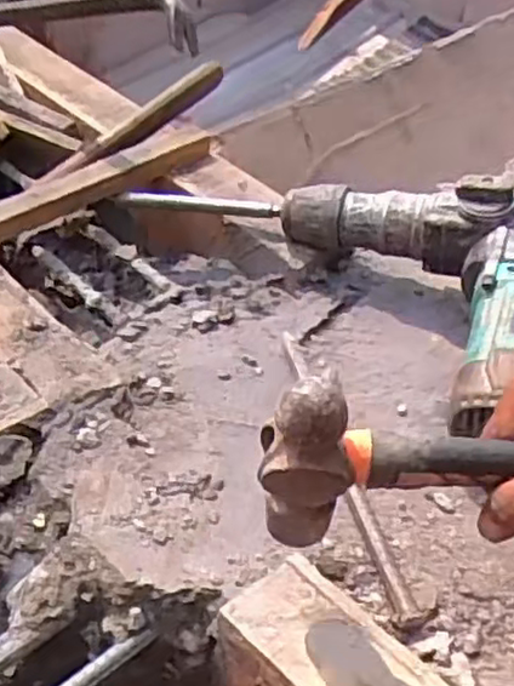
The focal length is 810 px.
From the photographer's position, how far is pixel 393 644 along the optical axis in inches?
18.96

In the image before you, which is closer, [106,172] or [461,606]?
[461,606]

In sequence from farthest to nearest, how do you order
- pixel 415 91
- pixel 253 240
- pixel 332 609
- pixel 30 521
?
pixel 415 91
pixel 253 240
pixel 30 521
pixel 332 609

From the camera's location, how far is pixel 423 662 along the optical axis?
0.476 m

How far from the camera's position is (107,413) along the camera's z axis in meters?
0.601

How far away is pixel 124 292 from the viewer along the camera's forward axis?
0.797 m

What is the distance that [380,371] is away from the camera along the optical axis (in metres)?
0.673

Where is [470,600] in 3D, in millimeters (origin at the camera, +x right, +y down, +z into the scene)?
(139, 167, 517)

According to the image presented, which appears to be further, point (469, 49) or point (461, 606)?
point (469, 49)

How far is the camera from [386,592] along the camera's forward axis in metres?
0.522

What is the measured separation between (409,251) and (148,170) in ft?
0.887

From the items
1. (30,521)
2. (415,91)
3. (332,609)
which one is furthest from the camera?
(415,91)

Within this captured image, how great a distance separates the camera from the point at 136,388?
2.051 feet

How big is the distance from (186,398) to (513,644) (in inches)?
11.43

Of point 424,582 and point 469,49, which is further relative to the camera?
point 469,49

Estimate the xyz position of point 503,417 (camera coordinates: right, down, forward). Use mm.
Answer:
(124, 38, 411)

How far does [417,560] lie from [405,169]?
0.793 m

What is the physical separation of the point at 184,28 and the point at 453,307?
1.071 feet

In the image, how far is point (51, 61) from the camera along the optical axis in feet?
3.220

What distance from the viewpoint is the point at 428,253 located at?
0.696m

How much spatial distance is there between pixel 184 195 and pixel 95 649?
0.432 meters

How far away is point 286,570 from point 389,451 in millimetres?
156

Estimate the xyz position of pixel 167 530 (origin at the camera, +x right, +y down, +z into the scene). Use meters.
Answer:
(-0.060, 0.126, 0.534)
